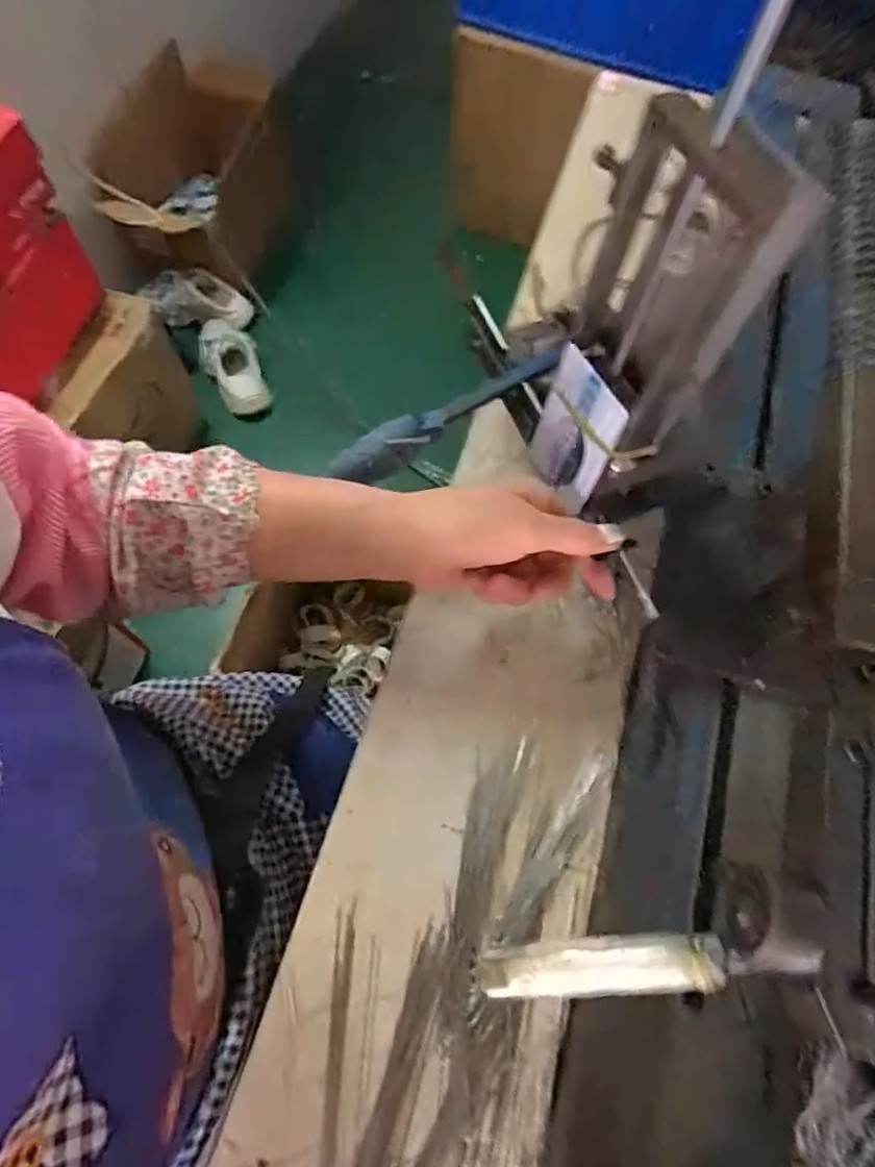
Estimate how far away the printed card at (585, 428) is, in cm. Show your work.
Edge pixels: (569, 343), (576, 513)
Actual span ≈ 9.5 cm
Span in the image = sqrt((576 - 569)^2 + (513 - 343)^2) = 170 px
Focal length ≈ 610 px
Depth = focal length * actual span / span in the image = 610 * 9.5 / 170 = 34.1 cm
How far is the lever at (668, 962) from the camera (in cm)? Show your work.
Edge pixels: (473, 971), (823, 960)
Actual span ≈ 13.4 cm
Span in the image = sqrt((823 - 473)^2 + (971 - 960)^2) = 350 px
Depth = focal length * actual span / span in the image = 610 * 13.4 / 350 = 23.4 cm
